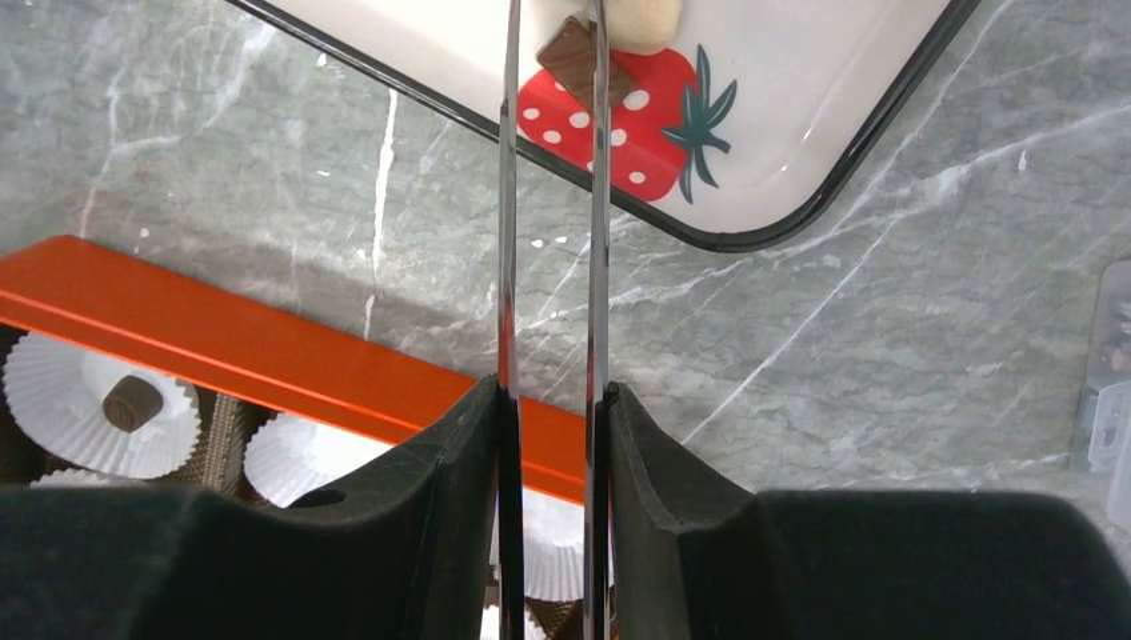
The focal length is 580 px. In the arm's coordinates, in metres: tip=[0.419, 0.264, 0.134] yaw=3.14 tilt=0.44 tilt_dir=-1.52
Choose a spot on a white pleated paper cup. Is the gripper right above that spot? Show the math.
White pleated paper cup: at (60, 379)
Spot straight below the gripper: (571, 247)
Gap right in the picture ≈ -0.239 m
Gap up in the picture ≈ -0.057 m
Picture right, in the arm's axes = (cos(yaw), sin(yaw)) = (cos(3.14), sin(3.14)) = (-1.000, 0.002)
Picture up, in the arm's axes = (-sin(yaw), cos(yaw)) = (-0.002, -1.000)
Move = gap right · picture right + gap up · picture up = -0.239 · (-1.000, 0.002) + (-0.057) · (-0.002, -1.000) = (0.239, 0.057) m
Goal = tip + move = (0.419, 0.264) + (0.239, 0.057) = (0.658, 0.321) m
Length of the move = √(0.239² + 0.057²) = 0.246 m
Lined up (within 0.02 m)? 0.246 ≥ 0.02, so no
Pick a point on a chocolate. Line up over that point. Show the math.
Chocolate: at (567, 56)
Spot straight below the gripper: (571, 247)
Gap right in the picture ≈ 0.000 m
Gap up in the picture ≈ 0.078 m
Picture right, in the arm's axes = (cos(yaw), sin(yaw)) = (cos(3.14), sin(3.14)) = (-1.000, 0.002)
Picture up, in the arm's axes = (-sin(yaw), cos(yaw)) = (-0.002, -1.000)
Move = gap right · picture right + gap up · picture up = 0.000 · (-1.000, 0.002) + 0.078 · (-0.002, -1.000) = (0.000, -0.078) m
Goal = tip + move = (0.419, 0.264) + (0.000, -0.078) = (0.419, 0.186) m
Length of the move = √(0.000² + (-0.078)²) = 0.078 m
Lined up already (within 0.02 m)? 0.078 ≥ 0.02, so no
